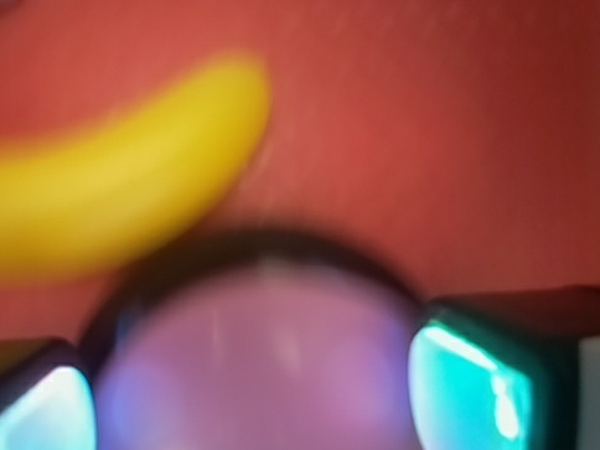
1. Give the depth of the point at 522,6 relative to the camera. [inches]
4.1 inches
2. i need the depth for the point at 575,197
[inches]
4.4 inches
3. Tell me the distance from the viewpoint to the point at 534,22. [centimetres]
10.5 centimetres
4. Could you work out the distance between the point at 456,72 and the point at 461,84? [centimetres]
0.3 centimetres
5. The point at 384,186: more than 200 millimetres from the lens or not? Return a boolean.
False
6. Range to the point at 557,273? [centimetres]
11.2 centimetres
